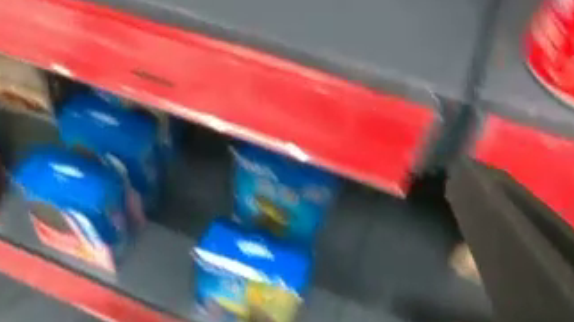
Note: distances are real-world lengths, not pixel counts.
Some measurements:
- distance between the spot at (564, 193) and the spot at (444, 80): 66mm.
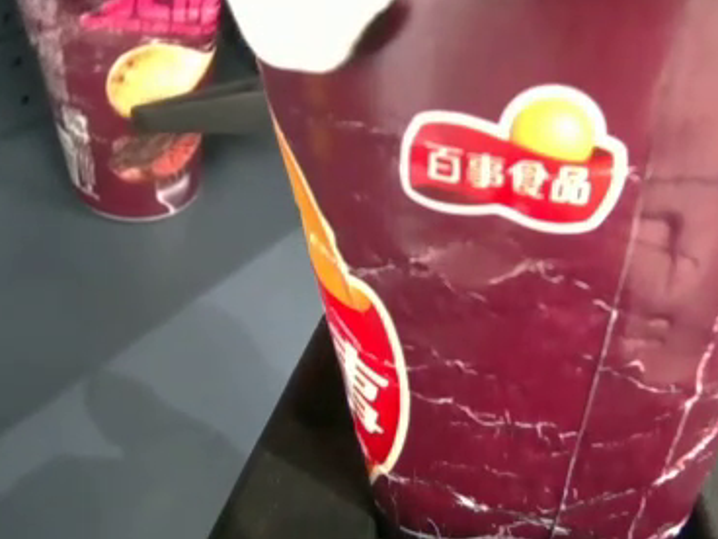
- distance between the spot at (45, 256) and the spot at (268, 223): 112mm.
